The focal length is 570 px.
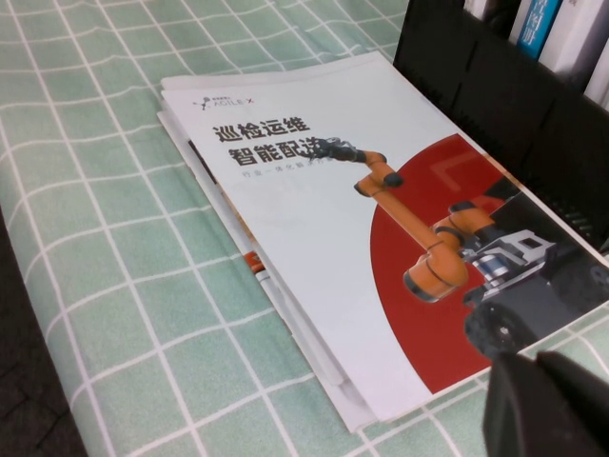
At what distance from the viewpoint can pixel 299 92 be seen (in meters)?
0.52

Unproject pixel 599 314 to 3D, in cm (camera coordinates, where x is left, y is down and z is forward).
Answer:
(-20.4, 5.4, 39.1)

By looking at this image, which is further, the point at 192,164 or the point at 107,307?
the point at 192,164

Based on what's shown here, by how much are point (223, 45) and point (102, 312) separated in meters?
0.33

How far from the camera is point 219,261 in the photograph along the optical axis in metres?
0.38

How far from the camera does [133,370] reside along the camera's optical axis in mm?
318

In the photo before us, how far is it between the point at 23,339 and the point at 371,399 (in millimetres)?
882

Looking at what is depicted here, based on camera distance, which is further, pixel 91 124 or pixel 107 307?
pixel 91 124

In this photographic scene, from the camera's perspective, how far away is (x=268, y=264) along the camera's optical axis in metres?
0.37

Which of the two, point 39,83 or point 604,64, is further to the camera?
point 39,83

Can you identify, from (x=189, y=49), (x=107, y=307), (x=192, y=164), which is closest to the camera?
(x=107, y=307)

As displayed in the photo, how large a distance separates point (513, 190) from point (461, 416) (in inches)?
8.08

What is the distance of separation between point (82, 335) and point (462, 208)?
0.915 ft

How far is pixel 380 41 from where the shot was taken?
606mm

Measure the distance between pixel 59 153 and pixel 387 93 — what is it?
286 mm

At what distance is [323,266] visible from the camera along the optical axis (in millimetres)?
370

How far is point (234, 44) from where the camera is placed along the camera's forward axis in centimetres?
57.2

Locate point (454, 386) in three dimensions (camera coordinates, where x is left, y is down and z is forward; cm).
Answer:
(-8.9, 8.5, 32.5)

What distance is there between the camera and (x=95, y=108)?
47.7 cm

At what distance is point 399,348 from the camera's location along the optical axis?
0.34m

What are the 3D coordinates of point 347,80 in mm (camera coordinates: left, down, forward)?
(-48, -145, 540)

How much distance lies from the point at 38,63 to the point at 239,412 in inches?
14.75

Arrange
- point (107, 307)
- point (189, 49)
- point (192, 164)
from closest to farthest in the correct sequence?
point (107, 307) → point (192, 164) → point (189, 49)
